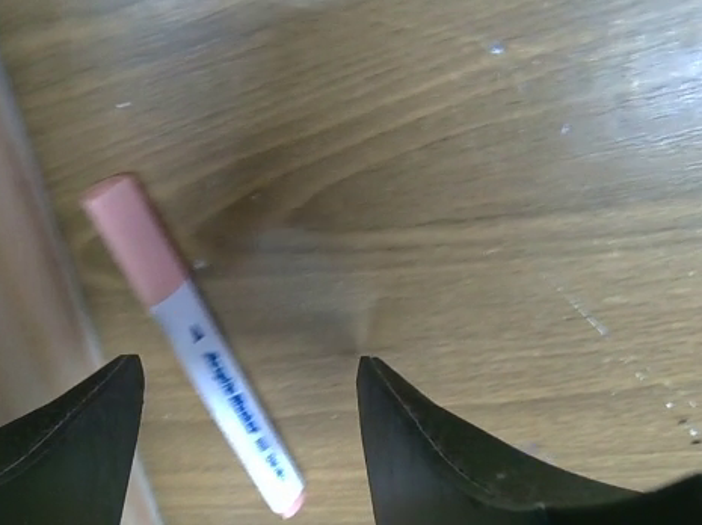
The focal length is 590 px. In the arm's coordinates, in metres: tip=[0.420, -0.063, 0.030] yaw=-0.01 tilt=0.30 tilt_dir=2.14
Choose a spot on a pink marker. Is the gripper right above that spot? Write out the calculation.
Pink marker: pixel (117, 207)
Going straight down, the gripper lands at: (259, 332)
Offset right in the image: about -0.031 m
Offset up in the image: about 0.040 m
Image right, in the arm's axes = (cos(yaw), sin(yaw)) = (cos(-0.01), sin(-0.01)) = (1.000, -0.010)
Image up, in the arm's axes = (-sin(yaw), cos(yaw)) = (0.010, 1.000)
Move = offset right * image right + offset up * image up = -0.031 * (1.000, -0.010) + 0.040 * (0.010, 1.000) = (-0.031, 0.040) m
Goal = tip + move = (0.420, -0.063) + (-0.031, 0.040) = (0.389, -0.023) m
Distance to move = sqrt((-0.031)^2 + 0.040^2) = 0.051 m
Lined up (within 0.02 m)? 0.051 >= 0.02, so no
